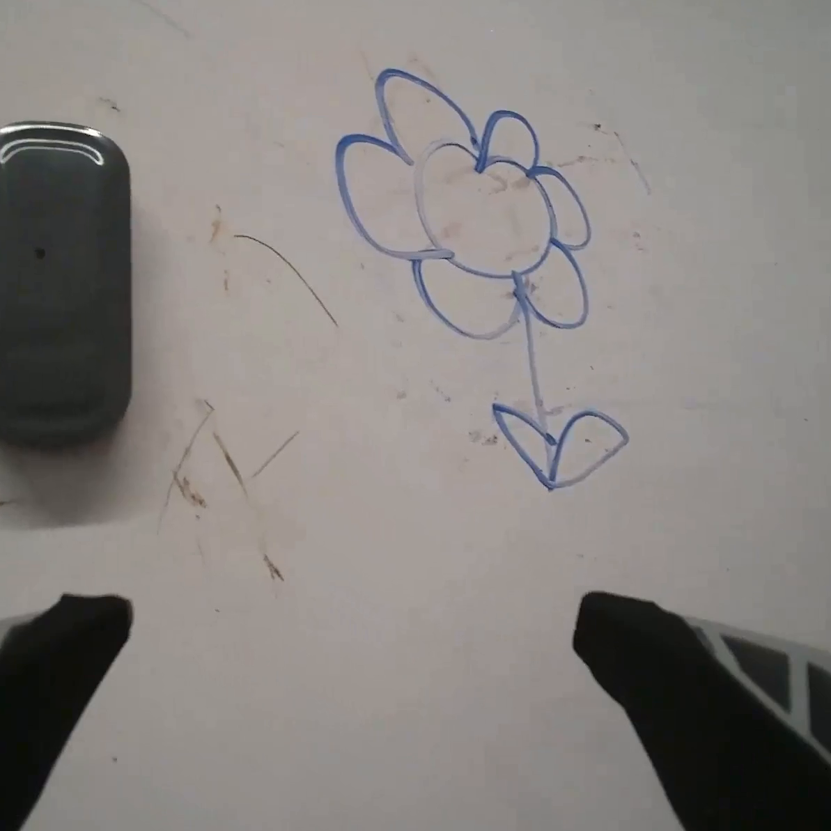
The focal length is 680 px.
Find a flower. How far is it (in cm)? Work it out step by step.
Location: (451, 196)
Opposite edges: (377, 106), (580, 324)
Apparent span = sqrt((580 - 377)^2 + (324 - 106)^2) = 298 px
Real span ≈ 15.6 cm
Depth = focal length * real span / apparent span = 680 * 15.6 / 298 = 35.6 cm
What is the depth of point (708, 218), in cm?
41.4
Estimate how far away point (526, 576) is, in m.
0.325
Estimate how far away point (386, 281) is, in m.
0.323
